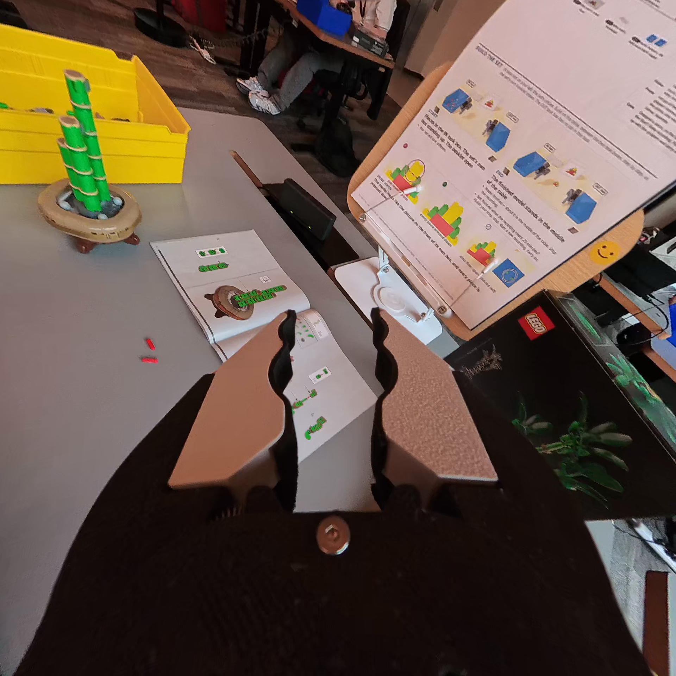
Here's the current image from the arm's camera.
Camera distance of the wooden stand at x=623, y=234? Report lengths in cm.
31.2 centimetres

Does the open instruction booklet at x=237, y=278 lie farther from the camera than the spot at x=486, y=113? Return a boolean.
true

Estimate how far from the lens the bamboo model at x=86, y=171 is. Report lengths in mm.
322 millimetres

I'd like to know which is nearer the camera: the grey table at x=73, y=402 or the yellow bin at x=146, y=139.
the grey table

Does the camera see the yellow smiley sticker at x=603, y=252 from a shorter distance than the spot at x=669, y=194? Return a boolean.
true

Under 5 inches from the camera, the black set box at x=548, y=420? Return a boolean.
false

